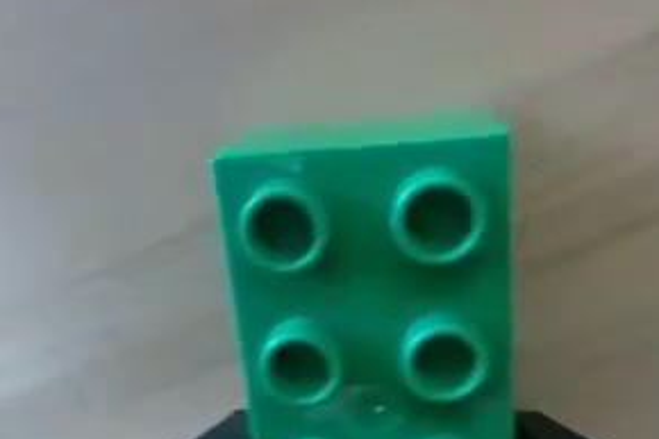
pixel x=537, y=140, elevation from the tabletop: 0.0 centimetres
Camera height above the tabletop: 9.4 centimetres
